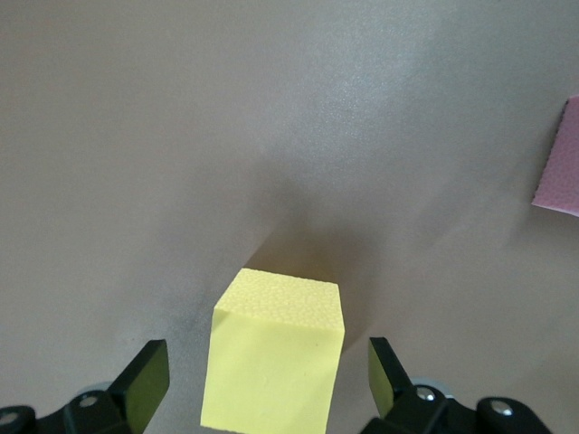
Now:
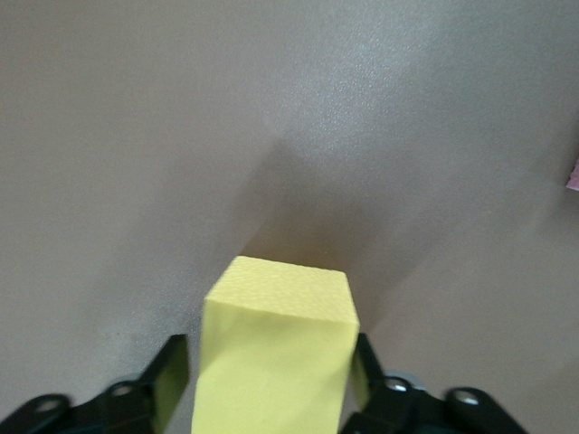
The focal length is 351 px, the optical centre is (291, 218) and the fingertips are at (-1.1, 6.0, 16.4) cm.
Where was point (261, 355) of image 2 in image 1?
[258, 357]
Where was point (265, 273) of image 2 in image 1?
[266, 285]
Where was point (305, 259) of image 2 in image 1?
[302, 271]
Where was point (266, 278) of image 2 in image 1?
[267, 290]
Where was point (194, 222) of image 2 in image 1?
[203, 238]
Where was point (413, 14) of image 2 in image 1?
[389, 54]
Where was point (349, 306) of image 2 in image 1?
[338, 315]
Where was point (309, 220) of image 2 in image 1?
[304, 236]
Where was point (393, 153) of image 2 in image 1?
[375, 176]
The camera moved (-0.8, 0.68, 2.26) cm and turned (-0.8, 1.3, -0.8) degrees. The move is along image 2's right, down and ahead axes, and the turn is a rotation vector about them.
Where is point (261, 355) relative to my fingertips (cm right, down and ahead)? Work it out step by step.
In image 1: (258, 357)
Lens distortion: small
Without the rotation = (258, 357) rotated by (0.8, -1.3, 0.8) degrees = (248, 351)
Disparity in x = 248 - 261 = -13 px
Pixels from centre = 248 - 291 = -43 px
Depth = (focal length * move right - pixels from centre * move ahead) / disparity = (351 * (-0.8) - (-43) * 2.26) / (-13) = (-280.8 - (-97.18)) / (-13) = -183.62 / (-13) = 14.1 cm
Right of the camera = (x - centre x) * depth / focal length = (261 - 291) * 14.1 / 351 = -1.2 cm
Down from the camera = (y - centre y) * depth / focal length = (355 - 218) * 14.1 / 351 = 5.5 cm
Offset = (right, down, depth) - fingertips = (-1.2, 5.5, 14.1) - (-1.1, 6.0, 16.4) = (-0.1, -0.5, -2.3) cm
If I closed now, would that point be between the fingertips? yes
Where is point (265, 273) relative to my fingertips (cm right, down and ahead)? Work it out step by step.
In image 1: (266, 285)
Lens distortion: small
Without the rotation = (266, 285) rotated by (0.8, -1.3, 0.8) degrees = (257, 280)
Disparity in x = 257 - 265 = -8 px, too small to triangulate
Depth ~ 16.8 cm
Right of the camera = (x - centre x) * depth / focal length = (265 - 291) * 16.8 / 351 = -1.2 cm
Down from the camera = (y - centre y) * depth / focal length = (273 - 218) * 16.8 / 351 = 2.6 cm
Offset = (right, down, depth) - fingertips = (-1.2, 2.6, 16.8) - (-1.1, 6.0, 16.4) = (-0.1, -3.4, 0.4) cm
If I closed now, would that point be between the fingertips? no
